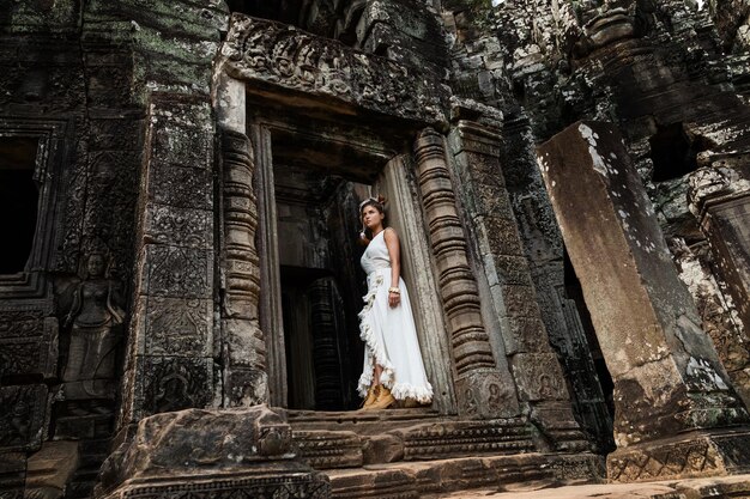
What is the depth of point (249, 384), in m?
3.723
